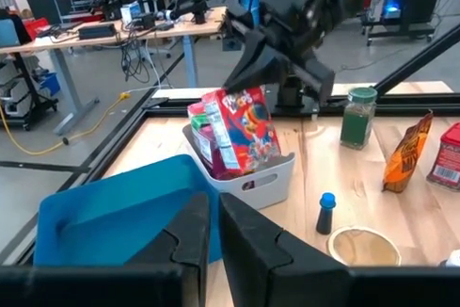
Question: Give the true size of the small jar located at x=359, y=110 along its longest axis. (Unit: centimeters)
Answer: Approximately 11.3 centimeters

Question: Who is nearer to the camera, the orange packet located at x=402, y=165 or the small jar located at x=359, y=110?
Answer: The orange packet

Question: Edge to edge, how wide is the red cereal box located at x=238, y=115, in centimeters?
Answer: Approximately 8.4 centimeters

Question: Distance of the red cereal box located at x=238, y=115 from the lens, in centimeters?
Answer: Approximately 42.7 centimeters

